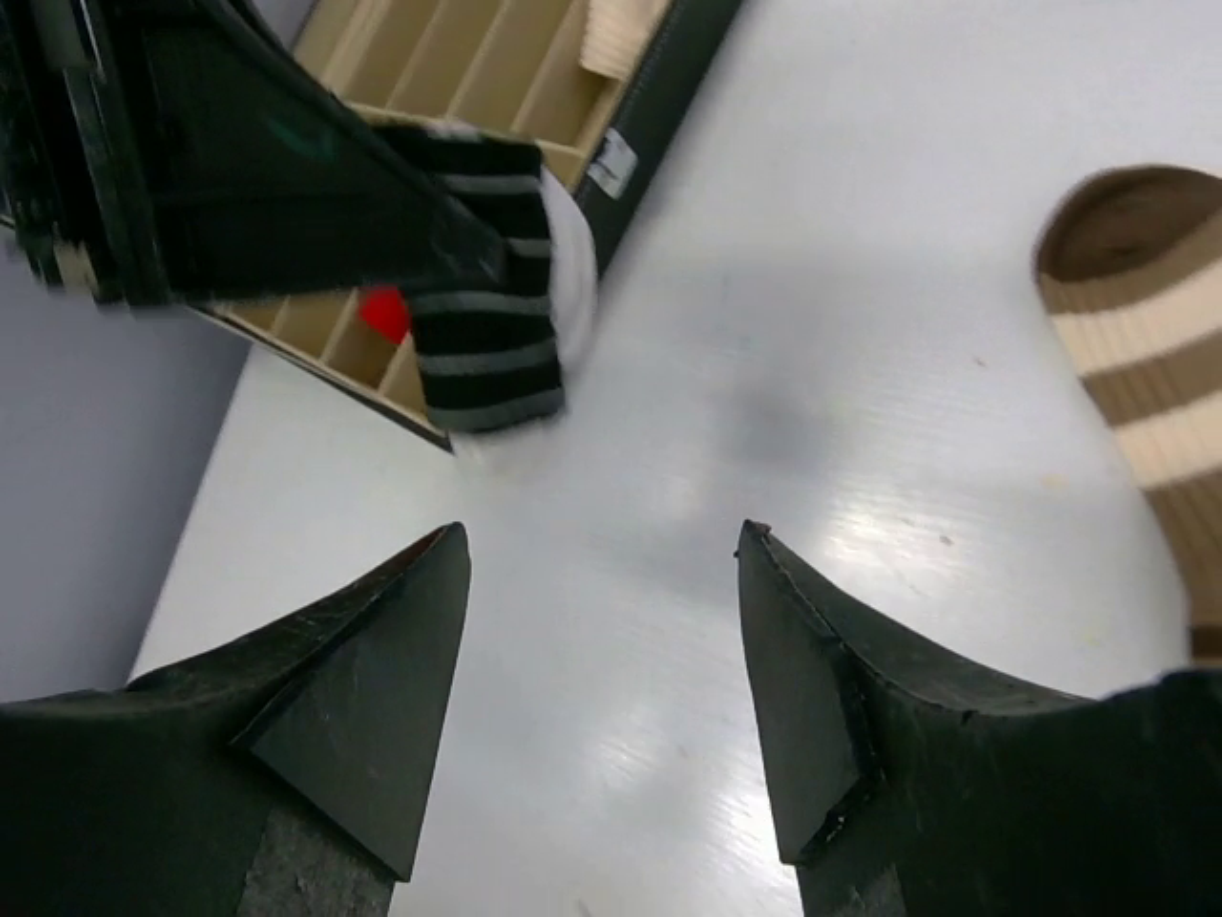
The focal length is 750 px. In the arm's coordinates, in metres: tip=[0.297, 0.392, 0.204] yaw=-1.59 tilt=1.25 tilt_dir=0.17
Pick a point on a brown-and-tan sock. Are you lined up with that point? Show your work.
Brown-and-tan sock: pixel (1131, 247)
Going straight down, the gripper lands at: (848, 630)
Offset right in the image ~ 0.122 m
Offset up in the image ~ 0.134 m
Image right, in the arm's axes = (cos(yaw), sin(yaw)) = (cos(-1.59), sin(-1.59)) = (-0.019, -1.000)
Image up, in the arm's axes = (-sin(yaw), cos(yaw)) = (1.000, -0.019)
Move = offset right * image right + offset up * image up = 0.122 * (-0.019, -1.000) + 0.134 * (1.000, -0.019) = (0.132, -0.125) m
Target = tip + move = (0.297, 0.392) + (0.132, -0.125) = (0.429, 0.267) m
Distance to move = sqrt(0.132**2 + (-0.125)**2) = 0.182 m
Lined up (within 0.02 m)? 0.182 >= 0.02, so no
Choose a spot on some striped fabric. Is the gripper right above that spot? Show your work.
Striped fabric: pixel (485, 342)
Going straight down, the gripper lands at: (848, 630)
Offset right in the image ~ -0.048 m
Offset up in the image ~ 0.065 m
Image right, in the arm's axes = (cos(yaw), sin(yaw)) = (cos(-1.59), sin(-1.59)) = (-0.019, -1.000)
Image up, in the arm's axes = (-sin(yaw), cos(yaw)) = (1.000, -0.019)
Move = offset right * image right + offset up * image up = -0.048 * (-0.019, -1.000) + 0.065 * (1.000, -0.019) = (0.066, 0.047) m
Target = tip + move = (0.297, 0.392) + (0.066, 0.047) = (0.363, 0.439) m
Distance to move = sqrt(0.066**2 + 0.047**2) = 0.081 m
Lined up (within 0.02 m)? 0.081 >= 0.02, so no
